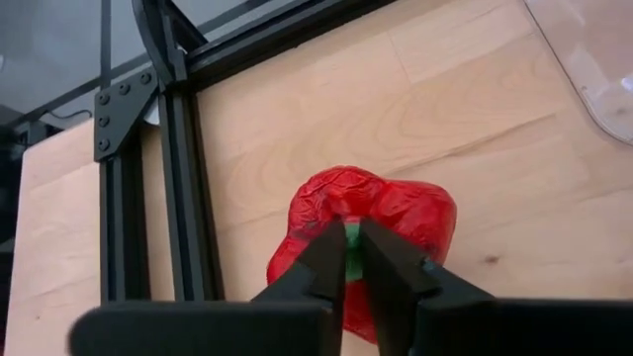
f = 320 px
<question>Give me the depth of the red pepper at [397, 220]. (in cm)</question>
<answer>11.3 centimeters</answer>
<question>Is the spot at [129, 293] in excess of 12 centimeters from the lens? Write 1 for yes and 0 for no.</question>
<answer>1</answer>
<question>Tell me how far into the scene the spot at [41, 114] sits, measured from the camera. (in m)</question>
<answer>1.767 meters</answer>
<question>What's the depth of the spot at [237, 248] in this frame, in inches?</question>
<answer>7.9 inches</answer>
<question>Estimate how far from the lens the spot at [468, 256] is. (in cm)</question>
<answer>16.1 centimeters</answer>
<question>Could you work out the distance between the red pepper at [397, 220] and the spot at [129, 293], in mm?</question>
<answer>178 millimeters</answer>
